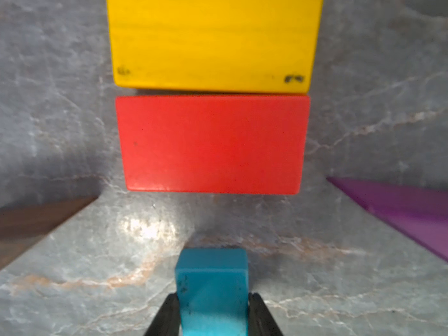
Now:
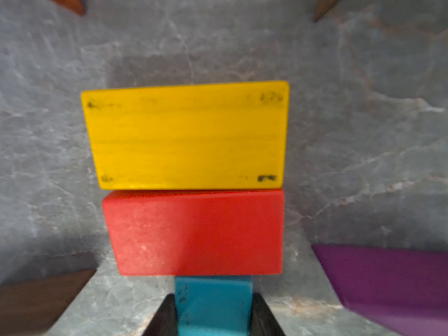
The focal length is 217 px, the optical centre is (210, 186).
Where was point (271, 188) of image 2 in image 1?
[298, 92]
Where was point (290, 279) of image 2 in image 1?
[302, 217]
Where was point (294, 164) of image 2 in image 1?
[317, 84]
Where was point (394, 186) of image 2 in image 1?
[416, 116]
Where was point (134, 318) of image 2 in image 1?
[133, 256]
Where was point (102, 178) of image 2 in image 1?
[118, 70]
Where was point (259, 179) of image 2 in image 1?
[286, 79]
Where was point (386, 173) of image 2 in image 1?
[409, 101]
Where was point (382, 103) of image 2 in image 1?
[412, 21]
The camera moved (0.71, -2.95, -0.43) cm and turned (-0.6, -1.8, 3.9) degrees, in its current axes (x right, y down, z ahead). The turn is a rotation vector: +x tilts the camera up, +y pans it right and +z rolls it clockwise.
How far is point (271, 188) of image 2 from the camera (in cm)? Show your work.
Same point in image 1: (298, 92)
Lens distortion: small, but non-square pixels can throw off triangulation
Depth ≈ 6.9 cm
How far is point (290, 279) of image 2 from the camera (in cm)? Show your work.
Same point in image 1: (302, 217)
Lens distortion: small, but non-square pixels can throw off triangulation
Depth ≈ 9.5 cm
